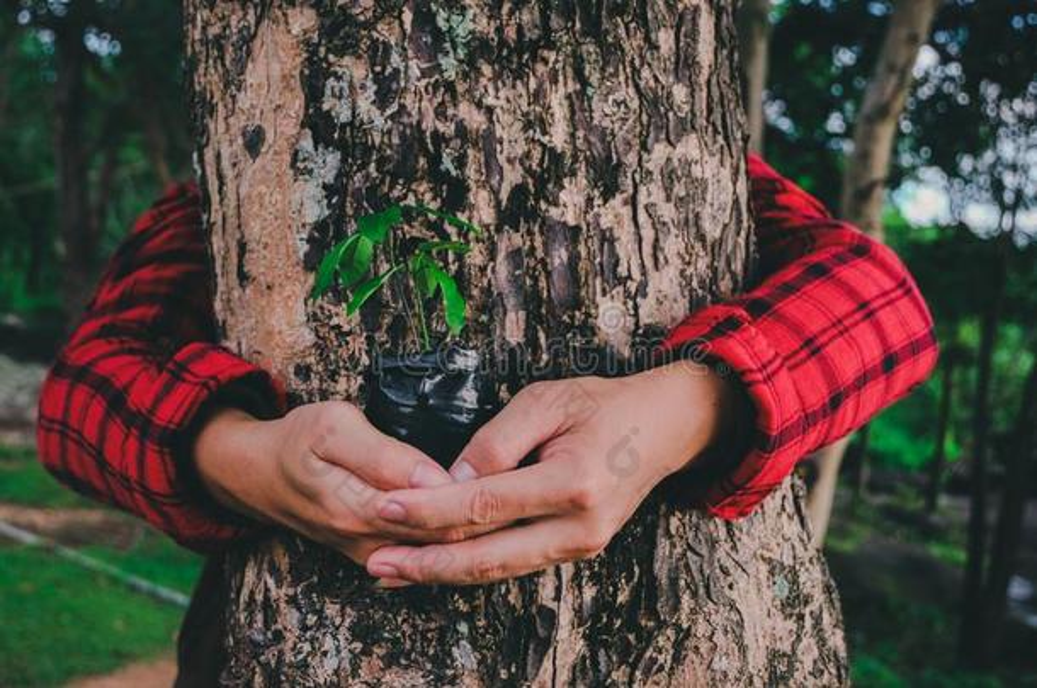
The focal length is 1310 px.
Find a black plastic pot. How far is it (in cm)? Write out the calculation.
Location: (430, 400)
Edges: (368, 394), (498, 405)
Apparent size = √((498 − 368)² + (405 − 394)²) = 130 px
Physical size ≈ 7.9 cm
Depth = focal length × physical size ÷ apparent size = 1310 × 7.9 ÷ 130 = 79.6 cm
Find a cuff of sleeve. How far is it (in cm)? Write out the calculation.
Location: (767, 403)
Edges: (728, 306), (759, 503)
Apparent size = √((759 − 728)² + (503 − 306)²) = 199 px
Physical size ≈ 12.7 cm
Depth = focal length × physical size ÷ apparent size = 1310 × 12.7 ÷ 199 = 83.6 cm
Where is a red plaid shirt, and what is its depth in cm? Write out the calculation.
Location: (765, 335)
Edges: (45, 389), (929, 328)
Apparent size = √((929 − 45)² + (389 − 328)²) = 886 px
Physical size ≈ 60.8 cm
Depth = focal length × physical size ÷ apparent size = 1310 × 60.8 ÷ 886 = 89.9 cm
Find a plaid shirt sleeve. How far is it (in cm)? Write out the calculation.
Location: (147, 379)
Edges: (140, 515), (170, 189)
Apparent size = √((170 − 140)² + (515 − 189)²) = 327 px
Physical size ≈ 22.8 cm
Depth = focal length × physical size ÷ apparent size = 1310 × 22.8 ÷ 327 = 91.3 cm
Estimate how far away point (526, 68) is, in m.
0.829
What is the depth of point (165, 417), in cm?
84.8
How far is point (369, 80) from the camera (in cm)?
82.0
